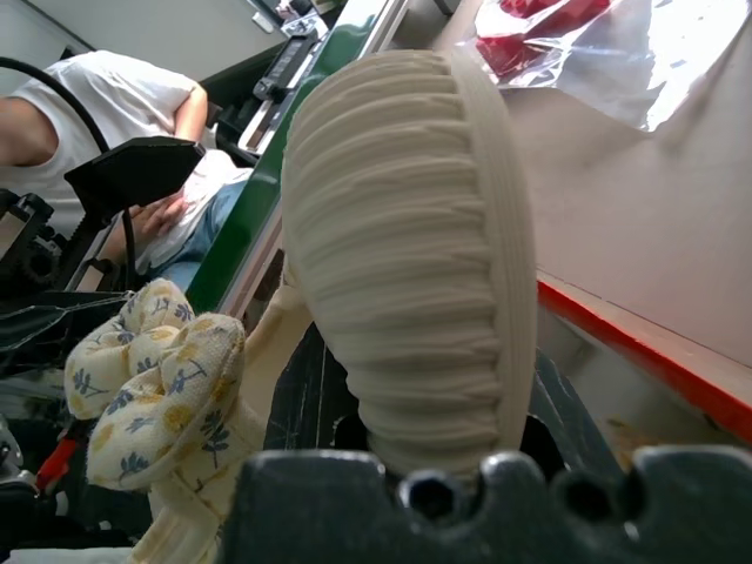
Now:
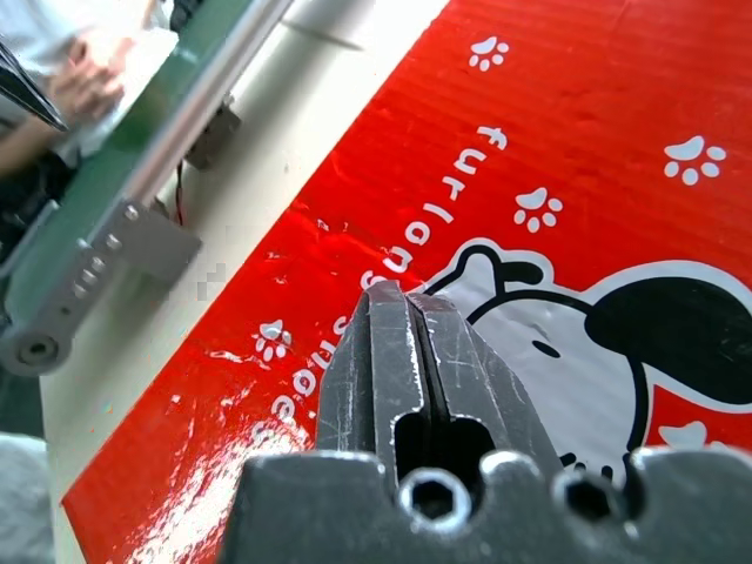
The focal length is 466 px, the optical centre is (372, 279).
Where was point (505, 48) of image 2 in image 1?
hidden
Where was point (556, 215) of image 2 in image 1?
hidden
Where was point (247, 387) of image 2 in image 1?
hidden
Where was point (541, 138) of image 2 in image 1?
hidden
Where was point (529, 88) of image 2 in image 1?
hidden
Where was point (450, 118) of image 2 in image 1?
hidden
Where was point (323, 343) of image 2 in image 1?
hidden
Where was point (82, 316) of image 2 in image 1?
hidden
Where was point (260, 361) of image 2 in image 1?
hidden
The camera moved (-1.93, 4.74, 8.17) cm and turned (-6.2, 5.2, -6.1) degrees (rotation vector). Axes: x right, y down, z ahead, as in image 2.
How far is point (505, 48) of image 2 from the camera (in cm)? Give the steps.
In image 1: hidden, so can't triangulate
Estimated depth ≈ 13.4 cm
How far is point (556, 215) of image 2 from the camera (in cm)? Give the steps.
In image 1: hidden, so can't triangulate
Estimated depth ≈ 11.6 cm
